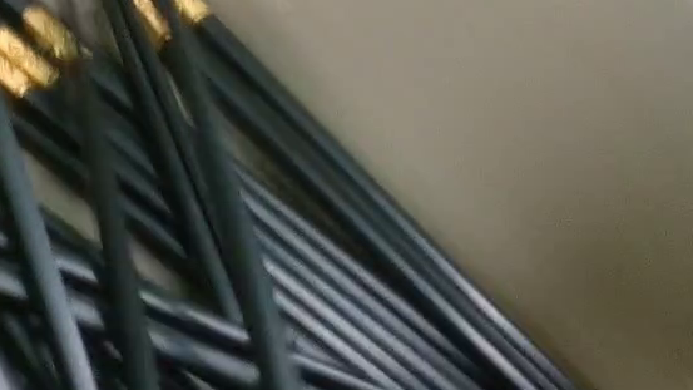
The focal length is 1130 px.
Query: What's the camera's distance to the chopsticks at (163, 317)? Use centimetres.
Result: 23.5
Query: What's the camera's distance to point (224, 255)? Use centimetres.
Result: 25.6
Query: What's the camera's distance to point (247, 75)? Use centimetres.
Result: 30.6
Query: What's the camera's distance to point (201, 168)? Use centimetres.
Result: 27.2
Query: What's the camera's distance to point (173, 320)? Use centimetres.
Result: 23.5
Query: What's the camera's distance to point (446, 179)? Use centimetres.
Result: 30.4
